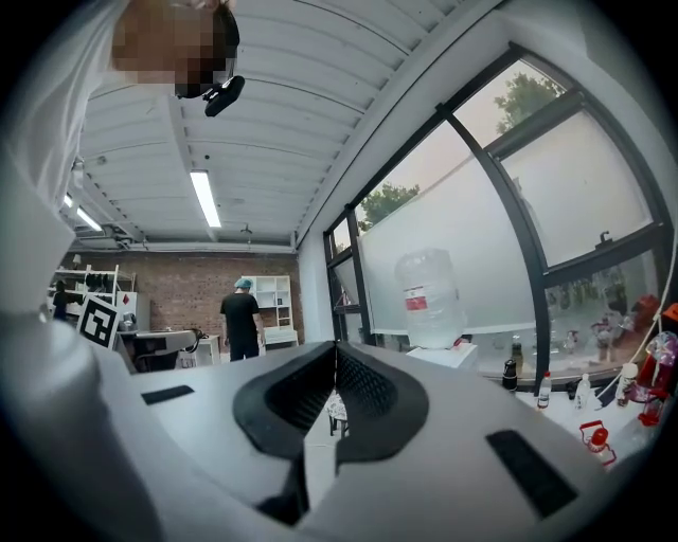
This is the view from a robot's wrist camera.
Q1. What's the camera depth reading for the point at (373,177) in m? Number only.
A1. 1.78

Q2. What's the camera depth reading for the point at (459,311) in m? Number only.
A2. 0.57

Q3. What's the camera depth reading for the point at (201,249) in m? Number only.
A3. 2.65

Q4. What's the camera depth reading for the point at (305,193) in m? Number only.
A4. 2.34

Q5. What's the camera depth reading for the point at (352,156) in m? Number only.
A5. 1.55

